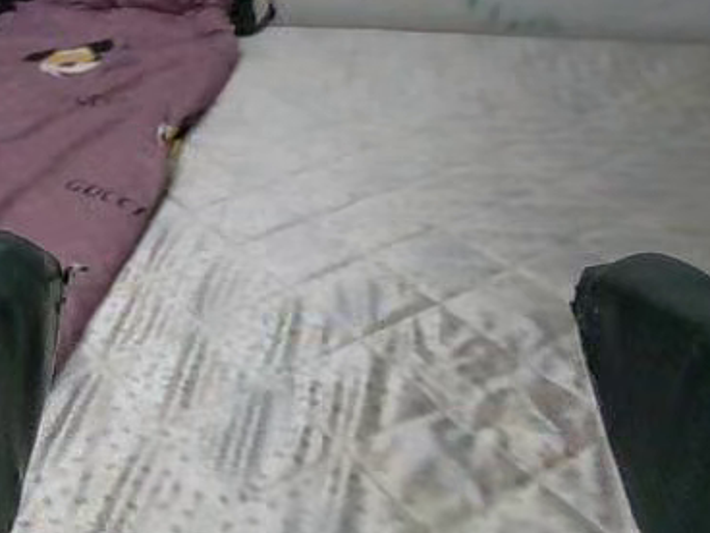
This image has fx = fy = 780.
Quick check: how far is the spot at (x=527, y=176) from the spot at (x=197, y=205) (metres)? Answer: 0.391
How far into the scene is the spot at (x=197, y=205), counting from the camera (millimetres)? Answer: 872
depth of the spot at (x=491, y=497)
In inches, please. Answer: 22.2
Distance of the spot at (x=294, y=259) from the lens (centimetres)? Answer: 78.9
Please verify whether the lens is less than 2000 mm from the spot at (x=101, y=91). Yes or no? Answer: Yes.
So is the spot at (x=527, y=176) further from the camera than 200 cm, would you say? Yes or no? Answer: No.
